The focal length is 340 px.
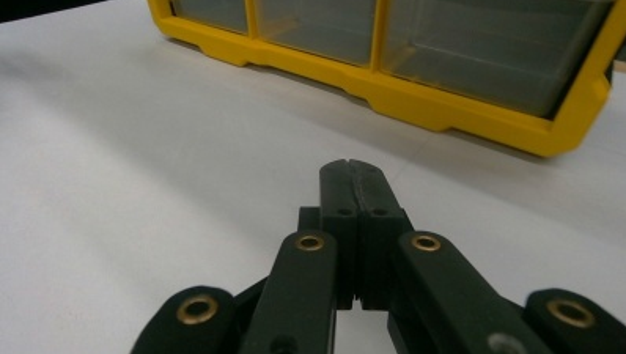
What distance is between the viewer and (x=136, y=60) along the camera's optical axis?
33.4cm

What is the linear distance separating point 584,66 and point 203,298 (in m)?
0.20

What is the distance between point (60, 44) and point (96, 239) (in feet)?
1.00

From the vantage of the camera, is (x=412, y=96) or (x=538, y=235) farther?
(x=412, y=96)

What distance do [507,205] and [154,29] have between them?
1.341 feet

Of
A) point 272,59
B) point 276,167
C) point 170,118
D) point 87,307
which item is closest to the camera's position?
point 87,307

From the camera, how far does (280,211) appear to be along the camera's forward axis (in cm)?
18.1

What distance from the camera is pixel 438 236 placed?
3.00 inches

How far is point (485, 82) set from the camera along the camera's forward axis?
0.680ft

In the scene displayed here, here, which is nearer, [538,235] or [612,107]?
[538,235]

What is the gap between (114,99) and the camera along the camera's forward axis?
273 millimetres

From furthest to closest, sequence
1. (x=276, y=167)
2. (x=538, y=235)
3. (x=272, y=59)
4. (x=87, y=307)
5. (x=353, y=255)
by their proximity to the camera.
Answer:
(x=272, y=59) > (x=276, y=167) > (x=538, y=235) > (x=87, y=307) > (x=353, y=255)

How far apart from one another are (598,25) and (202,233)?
0.22 metres

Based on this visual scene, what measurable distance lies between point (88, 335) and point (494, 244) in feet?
0.59

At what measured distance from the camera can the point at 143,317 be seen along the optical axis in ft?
0.45

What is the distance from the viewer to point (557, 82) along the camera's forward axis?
0.18 m

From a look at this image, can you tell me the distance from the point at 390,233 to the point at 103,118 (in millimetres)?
250

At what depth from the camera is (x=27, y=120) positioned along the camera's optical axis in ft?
0.82

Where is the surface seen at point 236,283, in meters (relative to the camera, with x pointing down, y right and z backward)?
(0.046, -0.033, -0.148)

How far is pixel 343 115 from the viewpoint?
255 millimetres

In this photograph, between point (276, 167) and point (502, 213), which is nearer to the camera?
point (502, 213)

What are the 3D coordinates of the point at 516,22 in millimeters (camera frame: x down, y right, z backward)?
(-83, 110, -181)

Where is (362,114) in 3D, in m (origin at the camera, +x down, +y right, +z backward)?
(-0.047, 0.037, -0.256)
